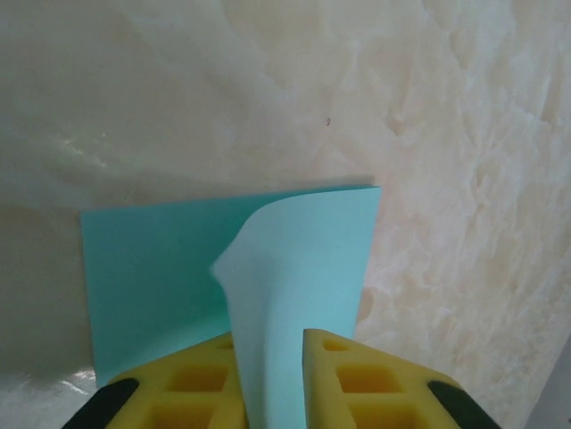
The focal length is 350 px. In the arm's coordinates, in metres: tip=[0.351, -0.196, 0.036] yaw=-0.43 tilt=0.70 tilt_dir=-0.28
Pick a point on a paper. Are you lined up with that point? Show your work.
Paper: pixel (290, 273)
Where the gripper would land if lowered vertically: (243, 312)
Error right in the image ≈ 0.019 m
Error up in the image ≈ 0.007 m
Image right, in the arm's axes = (cos(yaw), sin(yaw)) = (cos(-0.43), sin(-0.43)) = (0.909, -0.417)
Image up, in the arm's axes = (-sin(yaw), cos(yaw)) = (0.417, 0.909)
Move = error right · image right + error up · image up = 0.019 · (0.909, -0.417) + 0.007 · (0.417, 0.909) = (0.020, -0.002) m
Goal = tip + move = (0.351, -0.196) + (0.020, -0.002) = (0.371, -0.198) m
Distance to move = √(0.020² + (-0.002)²) = 0.02010 m
Lined up (within 0.02 m)? 0.02010 ≥ 0.02, so no
